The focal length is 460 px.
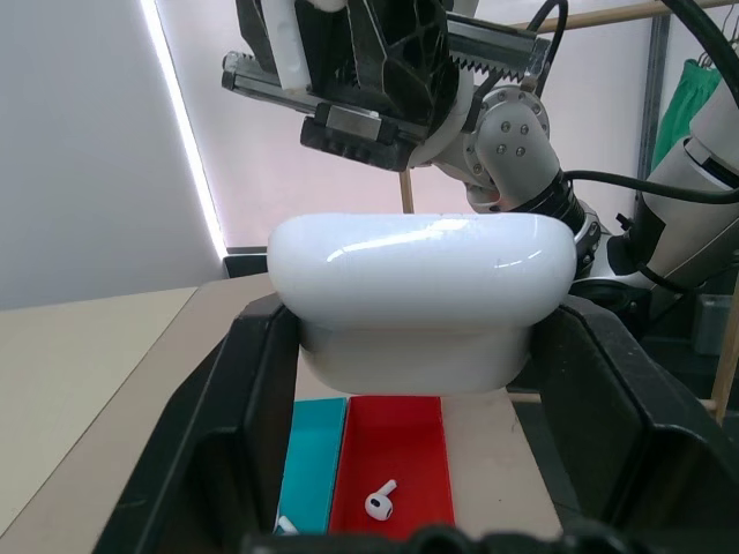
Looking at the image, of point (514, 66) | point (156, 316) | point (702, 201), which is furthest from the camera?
point (156, 316)

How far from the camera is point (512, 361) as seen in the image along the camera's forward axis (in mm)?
92

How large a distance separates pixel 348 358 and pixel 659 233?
277mm

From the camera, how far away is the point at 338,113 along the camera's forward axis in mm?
142

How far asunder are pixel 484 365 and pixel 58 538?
0.363 metres

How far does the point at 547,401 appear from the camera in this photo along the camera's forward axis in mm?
87

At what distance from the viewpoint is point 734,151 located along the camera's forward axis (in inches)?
9.31

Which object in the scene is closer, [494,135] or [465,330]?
[465,330]

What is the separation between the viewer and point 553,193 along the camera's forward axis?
0.284 metres

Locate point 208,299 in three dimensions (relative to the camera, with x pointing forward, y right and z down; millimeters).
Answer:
(656, -231, 29)

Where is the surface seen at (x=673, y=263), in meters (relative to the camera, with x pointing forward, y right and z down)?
(0.296, 0.200, -0.010)

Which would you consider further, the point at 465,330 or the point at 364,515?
the point at 364,515

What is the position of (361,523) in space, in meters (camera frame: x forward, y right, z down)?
(0.284, -0.005, 0.154)

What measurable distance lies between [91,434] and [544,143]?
1.455 feet

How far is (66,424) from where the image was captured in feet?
1.410

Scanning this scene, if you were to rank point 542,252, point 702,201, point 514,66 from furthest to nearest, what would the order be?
point 702,201, point 514,66, point 542,252

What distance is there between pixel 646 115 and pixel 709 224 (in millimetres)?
1145

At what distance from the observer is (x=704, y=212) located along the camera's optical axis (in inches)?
10.39

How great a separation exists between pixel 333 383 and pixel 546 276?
5.2 cm

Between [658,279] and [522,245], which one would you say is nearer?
[522,245]

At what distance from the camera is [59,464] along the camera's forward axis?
38.1 centimetres

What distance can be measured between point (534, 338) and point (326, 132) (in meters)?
0.093

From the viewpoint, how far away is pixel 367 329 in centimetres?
8.7
